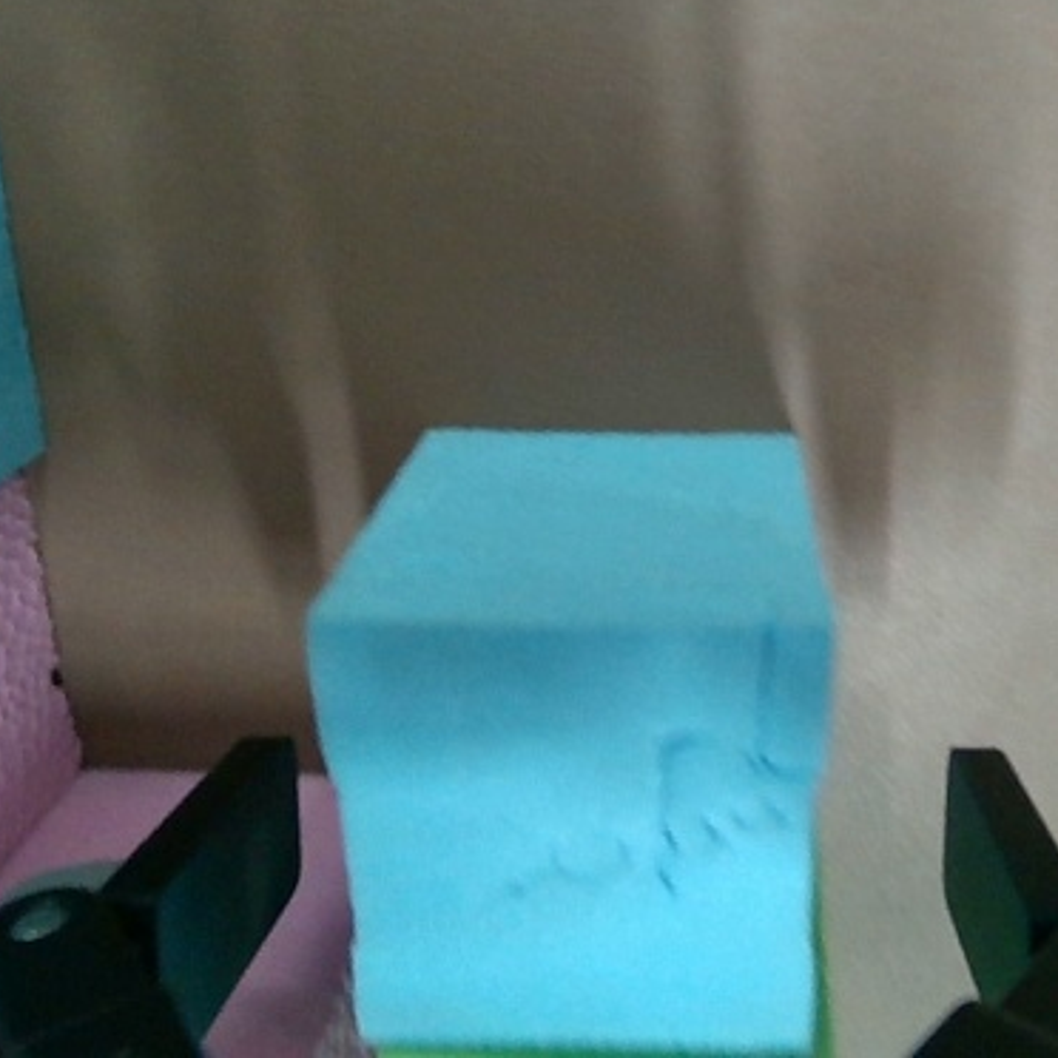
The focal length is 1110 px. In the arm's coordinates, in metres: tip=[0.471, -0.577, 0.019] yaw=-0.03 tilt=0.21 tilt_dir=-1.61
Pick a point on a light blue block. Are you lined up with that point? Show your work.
Light blue block: pixel (567, 638)
Spot straight below the gripper: (625, 804)
Offset right in the image ≈ -0.002 m
Offset up in the image ≈ 0.050 m
Image right, in the arm's axes = (cos(yaw), sin(yaw)) = (cos(-0.03), sin(-0.03)) = (1.000, -0.030)
Image up, in the arm's axes = (-sin(yaw), cos(yaw)) = (0.030, 1.000)
Move = offset right × image right + offset up × image up = -0.002 × (1.000, -0.030) + 0.050 × (0.030, 1.000) = (-0.001, 0.050) m
Target = tip + move = (0.471, -0.577) + (-0.001, 0.050) = (0.470, -0.527) m
Distance to move = √((-0.001)² + 0.050²) = 0.050 m
Lined up (within 0.02 m)? 0.050 ≥ 0.02, so no
